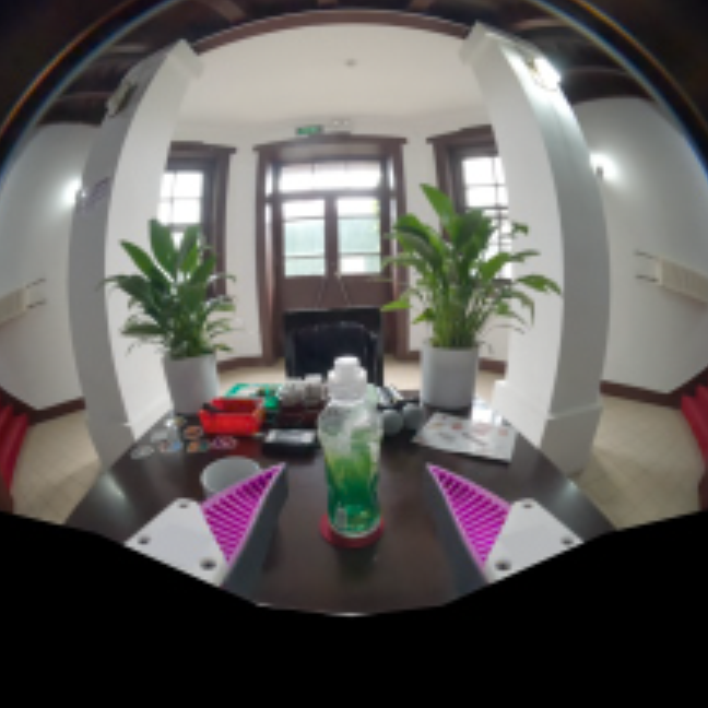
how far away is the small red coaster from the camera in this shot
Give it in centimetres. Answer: ~29.4 cm
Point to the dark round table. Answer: x=313, y=568
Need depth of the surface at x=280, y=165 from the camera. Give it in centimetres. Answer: ~305.8 cm
